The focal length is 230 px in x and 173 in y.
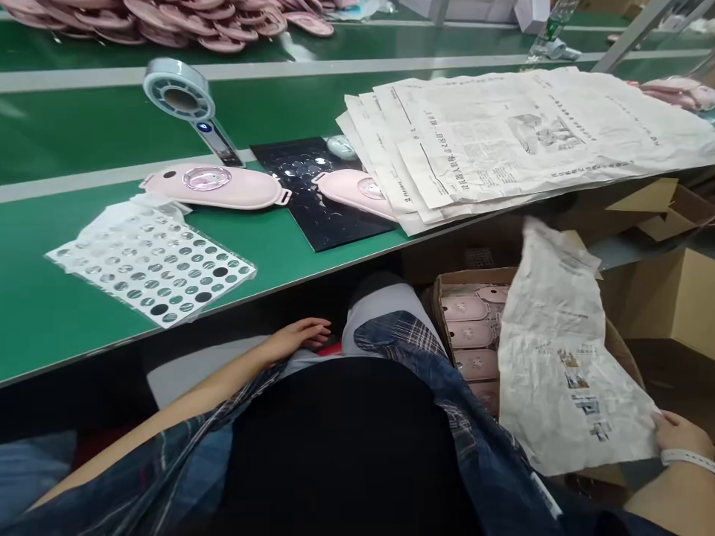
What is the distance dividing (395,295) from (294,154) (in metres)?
0.400

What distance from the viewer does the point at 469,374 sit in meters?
0.563

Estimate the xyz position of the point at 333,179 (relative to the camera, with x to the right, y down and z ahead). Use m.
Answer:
(-0.035, -0.182, 0.376)

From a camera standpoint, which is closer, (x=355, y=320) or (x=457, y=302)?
(x=355, y=320)

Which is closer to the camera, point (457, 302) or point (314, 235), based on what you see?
point (314, 235)

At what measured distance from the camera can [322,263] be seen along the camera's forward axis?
1.151ft

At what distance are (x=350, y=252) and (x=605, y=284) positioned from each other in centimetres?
146.0

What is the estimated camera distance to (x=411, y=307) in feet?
1.614

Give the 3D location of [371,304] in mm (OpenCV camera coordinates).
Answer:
(32, 102, 495)

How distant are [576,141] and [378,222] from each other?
0.373m

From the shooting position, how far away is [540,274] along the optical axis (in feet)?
1.289

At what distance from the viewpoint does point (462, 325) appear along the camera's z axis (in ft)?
2.060

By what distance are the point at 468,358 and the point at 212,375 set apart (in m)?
0.559

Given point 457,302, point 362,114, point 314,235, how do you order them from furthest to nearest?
point 457,302 > point 362,114 > point 314,235

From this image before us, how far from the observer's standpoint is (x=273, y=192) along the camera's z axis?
1.269 ft

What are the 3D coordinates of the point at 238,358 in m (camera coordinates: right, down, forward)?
(-0.174, 0.180, 0.398)

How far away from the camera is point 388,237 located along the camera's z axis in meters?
0.363

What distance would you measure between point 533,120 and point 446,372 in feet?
1.853

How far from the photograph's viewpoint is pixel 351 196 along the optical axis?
1.171 ft

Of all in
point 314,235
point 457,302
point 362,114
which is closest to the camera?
point 314,235

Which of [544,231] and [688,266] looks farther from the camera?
[688,266]

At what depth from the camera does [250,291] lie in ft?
1.113

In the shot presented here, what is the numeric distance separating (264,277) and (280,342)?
16.4 centimetres
